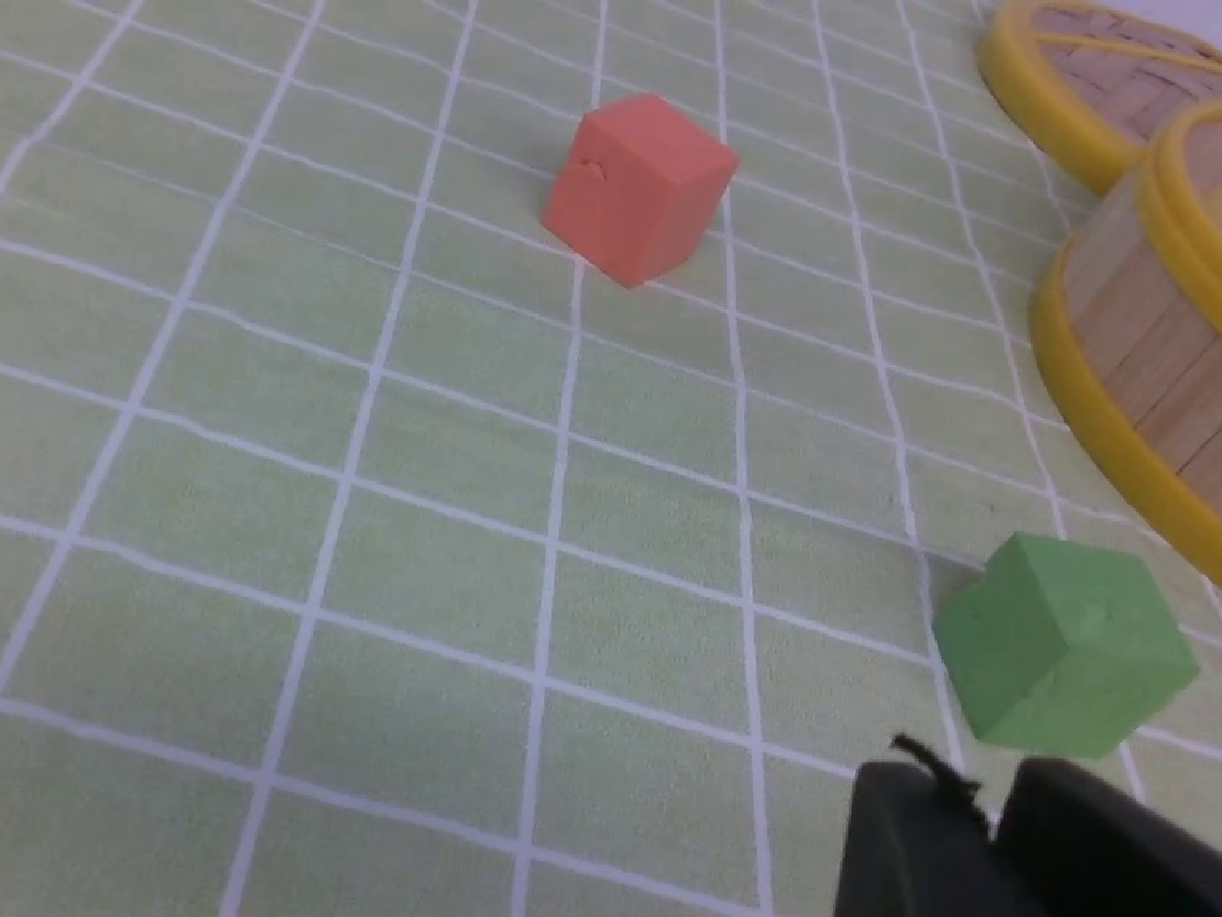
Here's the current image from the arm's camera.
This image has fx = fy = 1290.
(1) From the basket at (1216, 396), how far is the green cube at (1064, 647) in mm? Reply in plain English.
Solution: It comes to 131 mm.
(2) To grasp the green cube, what opening width is needed in mm? Reply in plain English.
Solution: roughly 54 mm
(3) Camera-to-green cube range in mm? Reply in plain English.
Solution: Maybe 270 mm.
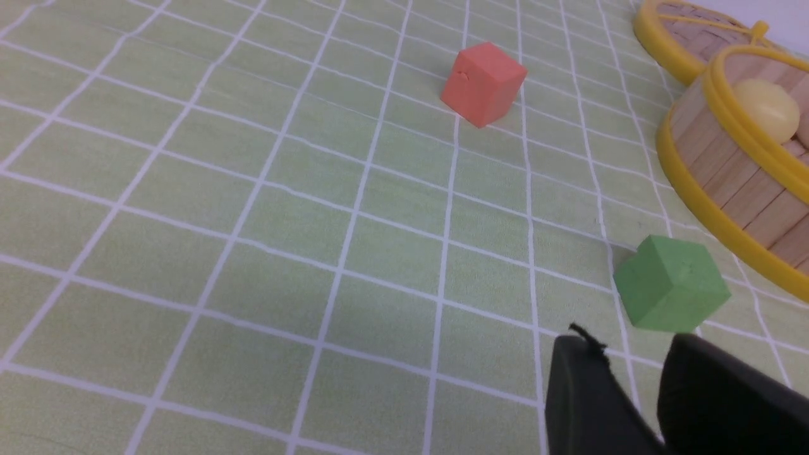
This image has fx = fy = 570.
(4) From the basket at (737, 175), how far is the green cube at (670, 283) in mm? Reply in plain English.
Solution: It comes to 130 mm.
(5) Camera-to-green cube range in mm? Reply in plain English.
Solution: Maybe 271 mm.
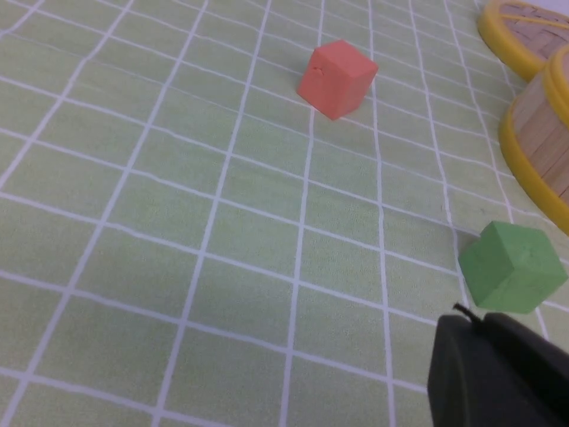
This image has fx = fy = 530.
(6) Camera-to-green cube range in mm? Reply in plain English.
Solution: Maybe 271 mm.
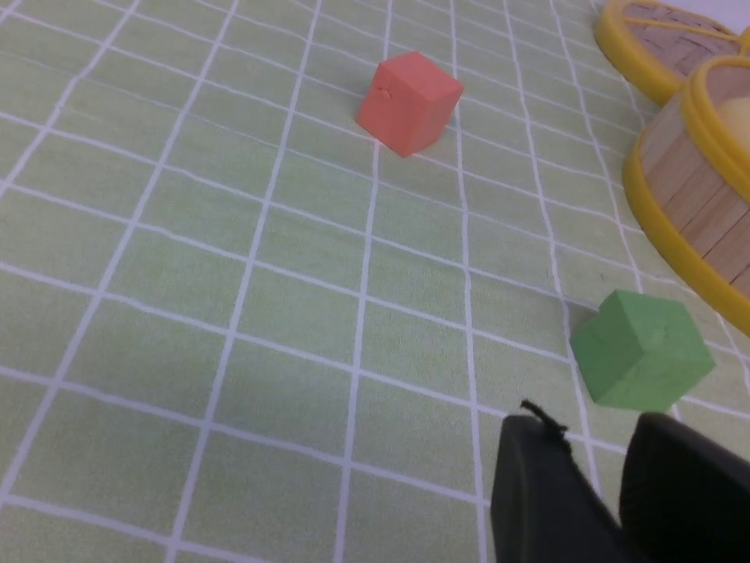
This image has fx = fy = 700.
(7) Camera-to-basket at (723, 217) range in mm? Reply in plain English.
Solution: Maybe 355 mm.
